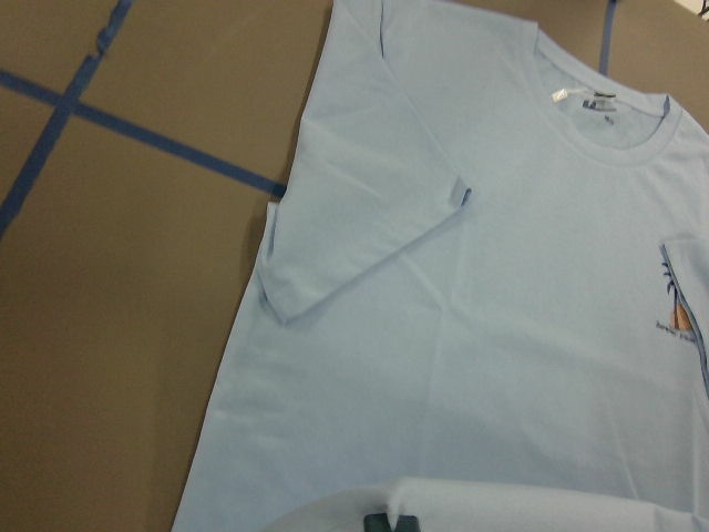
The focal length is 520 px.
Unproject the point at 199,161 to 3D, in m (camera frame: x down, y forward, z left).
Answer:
(-0.071, 0.341, 0.103)

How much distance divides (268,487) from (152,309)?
12.5 centimetres

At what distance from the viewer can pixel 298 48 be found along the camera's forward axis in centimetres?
39.0

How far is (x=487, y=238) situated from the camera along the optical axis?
0.40 meters

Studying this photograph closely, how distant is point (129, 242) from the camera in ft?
1.03

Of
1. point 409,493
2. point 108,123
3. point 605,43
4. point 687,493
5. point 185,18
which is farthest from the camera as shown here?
point 605,43

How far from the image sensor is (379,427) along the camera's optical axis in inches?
13.09

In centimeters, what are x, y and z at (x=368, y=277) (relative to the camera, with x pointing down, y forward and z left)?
(0.6, 35.7, -0.9)

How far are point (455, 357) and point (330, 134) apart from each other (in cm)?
18.4

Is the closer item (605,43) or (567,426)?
(567,426)

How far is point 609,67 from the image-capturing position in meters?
0.51

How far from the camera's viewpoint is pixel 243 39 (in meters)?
0.38

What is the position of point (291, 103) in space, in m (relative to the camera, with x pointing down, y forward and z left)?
(-0.121, 0.376, 0.046)

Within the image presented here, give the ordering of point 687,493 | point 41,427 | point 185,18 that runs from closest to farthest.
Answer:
point 41,427, point 185,18, point 687,493

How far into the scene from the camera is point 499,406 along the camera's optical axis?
36.4 cm

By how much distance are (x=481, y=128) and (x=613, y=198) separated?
13.9 centimetres

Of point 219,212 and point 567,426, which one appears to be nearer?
point 219,212

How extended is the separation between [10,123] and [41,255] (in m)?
0.09

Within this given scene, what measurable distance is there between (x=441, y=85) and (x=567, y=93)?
13.4 centimetres

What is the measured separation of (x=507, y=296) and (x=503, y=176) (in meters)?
0.10

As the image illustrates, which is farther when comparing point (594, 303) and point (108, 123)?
point (594, 303)

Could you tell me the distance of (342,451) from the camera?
321 millimetres

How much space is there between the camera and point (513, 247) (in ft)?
1.33
